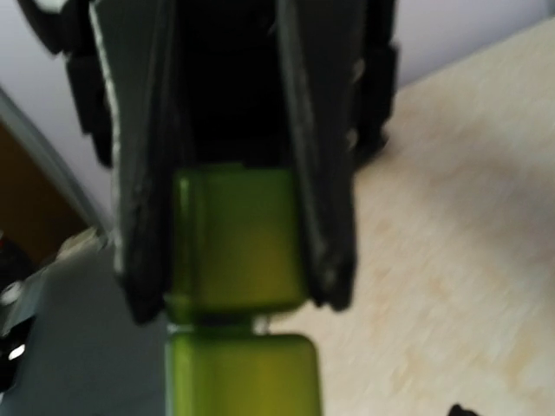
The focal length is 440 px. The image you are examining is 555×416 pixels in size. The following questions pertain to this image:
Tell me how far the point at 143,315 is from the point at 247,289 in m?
0.018

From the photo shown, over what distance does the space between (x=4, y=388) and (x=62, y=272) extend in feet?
0.901

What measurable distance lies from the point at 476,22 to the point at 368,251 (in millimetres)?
559

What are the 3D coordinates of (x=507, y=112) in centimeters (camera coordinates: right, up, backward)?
(33.2, 13.6, -57.6)

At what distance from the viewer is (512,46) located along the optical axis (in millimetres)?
713

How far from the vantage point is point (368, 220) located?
21.39 inches

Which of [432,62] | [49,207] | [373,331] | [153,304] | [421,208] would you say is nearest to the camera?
[153,304]

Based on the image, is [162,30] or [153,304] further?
[162,30]

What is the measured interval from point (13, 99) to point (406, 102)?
0.687 metres

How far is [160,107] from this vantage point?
8.0cm

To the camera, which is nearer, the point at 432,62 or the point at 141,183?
the point at 141,183

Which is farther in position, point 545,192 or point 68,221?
point 68,221

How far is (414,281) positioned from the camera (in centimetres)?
43.9

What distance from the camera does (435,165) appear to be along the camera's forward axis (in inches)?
22.25

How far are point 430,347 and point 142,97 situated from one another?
36.6 cm

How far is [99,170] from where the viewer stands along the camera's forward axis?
79.6 cm

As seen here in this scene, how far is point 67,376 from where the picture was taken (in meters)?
0.572

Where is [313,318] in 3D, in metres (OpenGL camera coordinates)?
(0.043, -0.118, -0.465)

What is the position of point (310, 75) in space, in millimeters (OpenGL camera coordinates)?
(7, 26, -85)

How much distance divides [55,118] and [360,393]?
0.677 metres

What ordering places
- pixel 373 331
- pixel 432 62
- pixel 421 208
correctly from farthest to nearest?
pixel 432 62
pixel 421 208
pixel 373 331

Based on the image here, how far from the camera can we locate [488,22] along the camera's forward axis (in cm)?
77.0

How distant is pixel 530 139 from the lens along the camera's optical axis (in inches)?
20.18
